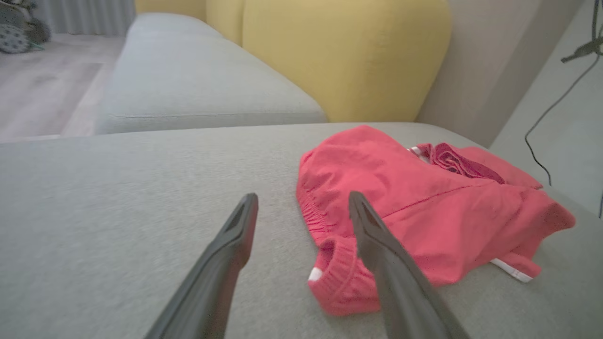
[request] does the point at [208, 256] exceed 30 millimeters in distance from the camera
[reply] yes
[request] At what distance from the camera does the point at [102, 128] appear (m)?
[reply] 0.453 meters
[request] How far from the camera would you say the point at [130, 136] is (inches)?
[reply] 12.4 inches
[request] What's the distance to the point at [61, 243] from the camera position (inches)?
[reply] 6.7 inches
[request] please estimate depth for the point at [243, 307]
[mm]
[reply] 160 millimeters
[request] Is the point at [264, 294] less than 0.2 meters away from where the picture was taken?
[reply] yes
